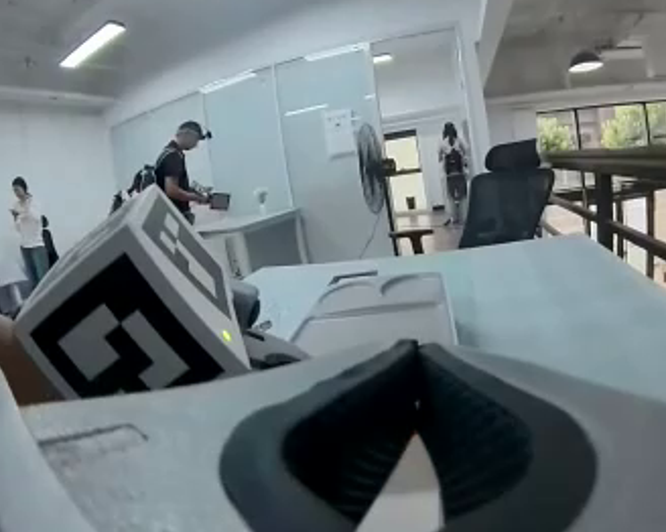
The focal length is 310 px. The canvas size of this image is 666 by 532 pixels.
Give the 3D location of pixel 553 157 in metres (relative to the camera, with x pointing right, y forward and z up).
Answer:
(0.941, 1.041, 0.442)

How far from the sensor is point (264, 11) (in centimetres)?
277.1

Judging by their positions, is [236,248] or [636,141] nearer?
[236,248]

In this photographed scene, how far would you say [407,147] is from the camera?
15.335 feet

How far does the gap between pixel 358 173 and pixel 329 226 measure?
641 millimetres

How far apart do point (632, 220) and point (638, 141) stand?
4.998ft

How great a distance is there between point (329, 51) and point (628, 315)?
3.32 metres

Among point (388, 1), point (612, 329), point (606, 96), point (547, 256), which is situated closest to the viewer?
point (612, 329)

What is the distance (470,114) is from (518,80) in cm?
280.2

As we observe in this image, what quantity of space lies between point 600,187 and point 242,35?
3811mm

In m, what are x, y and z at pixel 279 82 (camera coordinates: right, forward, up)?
(-0.666, 2.989, 1.932)

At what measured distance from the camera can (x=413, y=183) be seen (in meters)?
4.83

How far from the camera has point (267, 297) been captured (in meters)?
0.81

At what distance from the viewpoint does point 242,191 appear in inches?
139.04

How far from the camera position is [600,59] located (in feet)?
8.52

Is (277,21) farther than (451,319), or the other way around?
(277,21)

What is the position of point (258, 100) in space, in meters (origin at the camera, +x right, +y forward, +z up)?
(-0.896, 3.134, 1.774)

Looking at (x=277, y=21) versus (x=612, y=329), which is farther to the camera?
(x=277, y=21)

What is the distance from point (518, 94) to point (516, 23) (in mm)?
1205

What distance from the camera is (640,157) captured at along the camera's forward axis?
420 millimetres

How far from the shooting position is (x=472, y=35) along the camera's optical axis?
6.939ft

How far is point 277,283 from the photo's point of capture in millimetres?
904

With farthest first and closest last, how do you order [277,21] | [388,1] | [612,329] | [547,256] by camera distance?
[277,21] > [388,1] > [547,256] > [612,329]
